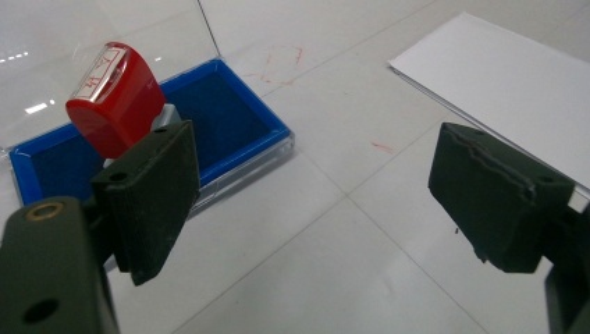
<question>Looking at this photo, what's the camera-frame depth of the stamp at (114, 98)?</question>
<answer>The depth is 123 millimetres.</answer>
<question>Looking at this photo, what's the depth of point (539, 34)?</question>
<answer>The depth is 248 millimetres.</answer>
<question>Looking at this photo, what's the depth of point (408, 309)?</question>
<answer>The depth is 136 millimetres.</answer>
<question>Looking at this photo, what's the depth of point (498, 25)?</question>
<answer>The depth is 255 millimetres.</answer>
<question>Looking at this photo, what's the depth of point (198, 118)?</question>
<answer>The depth is 180 millimetres.</answer>
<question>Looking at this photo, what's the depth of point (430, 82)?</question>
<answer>The depth is 213 millimetres.</answer>
